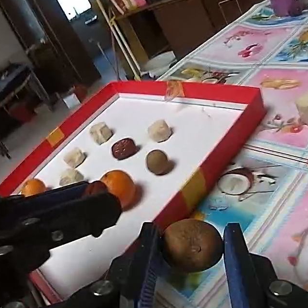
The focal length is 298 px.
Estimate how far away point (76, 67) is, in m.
3.47
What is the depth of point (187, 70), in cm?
44.4
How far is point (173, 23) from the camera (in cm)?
164.3
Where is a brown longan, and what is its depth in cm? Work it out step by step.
Pixel: (192, 245)
Edge pixels: (183, 219), (201, 272)
Size in pixels = √((201 - 183)² + (272 - 219)²) = 56 px
Actual size ≈ 2.4 cm
Distance from the camera = focal length · actual size / size in pixels = 298 · 2.4 / 56 = 12.8 cm
